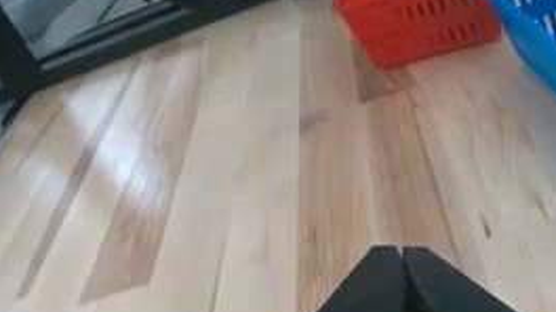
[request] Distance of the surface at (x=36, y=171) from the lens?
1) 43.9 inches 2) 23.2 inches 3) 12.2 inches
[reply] 2)
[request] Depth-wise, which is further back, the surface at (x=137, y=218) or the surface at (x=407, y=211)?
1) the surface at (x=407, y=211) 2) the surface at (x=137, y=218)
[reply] 2)
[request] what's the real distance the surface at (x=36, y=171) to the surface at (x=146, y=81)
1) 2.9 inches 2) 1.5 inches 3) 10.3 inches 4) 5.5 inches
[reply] 4)
